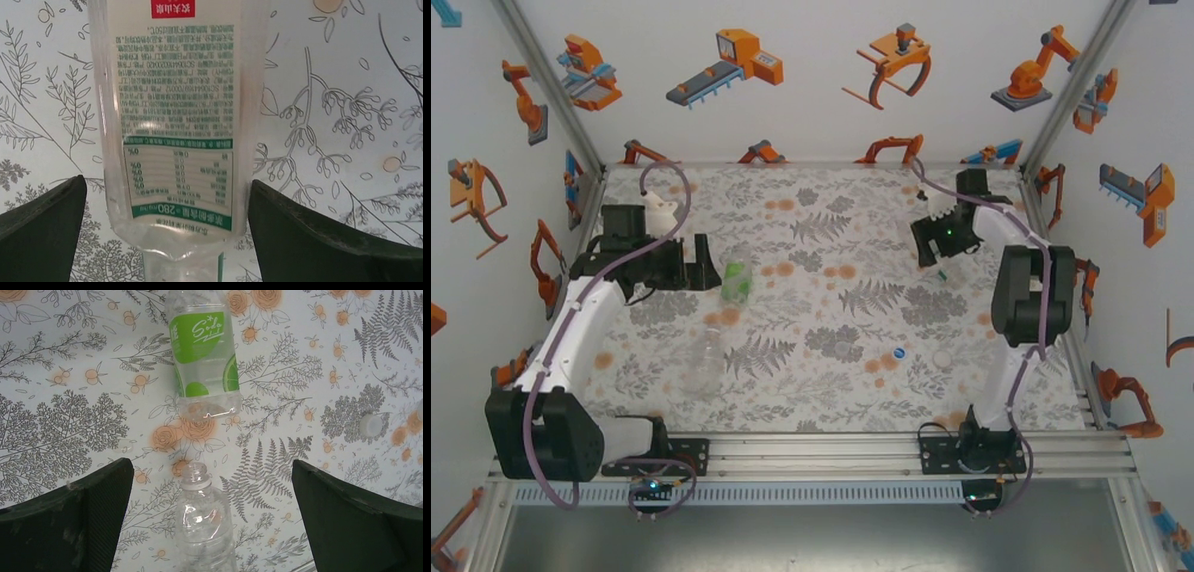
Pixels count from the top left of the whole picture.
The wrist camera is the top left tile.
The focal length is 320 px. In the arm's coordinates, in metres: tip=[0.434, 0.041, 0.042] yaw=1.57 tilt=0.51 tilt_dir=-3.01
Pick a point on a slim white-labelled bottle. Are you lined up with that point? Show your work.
Slim white-labelled bottle: at (175, 97)
Where the gripper would land: (164, 185)
Error right in the image ≈ 0.007 m
Error up in the image ≈ 0.049 m
Image right, in the arm's axes = (cos(yaw), sin(yaw)) = (cos(1.57), sin(1.57)) = (0.001, 1.000)
Image up, in the arm's axes = (-sin(yaw), cos(yaw)) = (-1.000, 0.001)
Move = error right · image right + error up · image up = 0.007 · (0.001, 1.000) + 0.049 · (-1.000, 0.001) = (-0.049, 0.007) m
Goal = tip + move = (0.434, 0.041) + (-0.049, 0.007) = (0.385, 0.048) m
Length of the move = √((-0.049)² + 0.007²) = 0.049 m
Lined up (within 0.02 m)? 0.049 ≥ 0.02, so no
